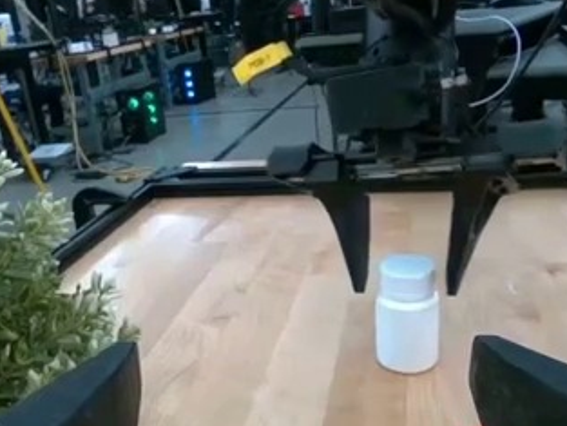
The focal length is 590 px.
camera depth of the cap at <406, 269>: 36.7 cm
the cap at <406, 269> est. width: 3.3 cm
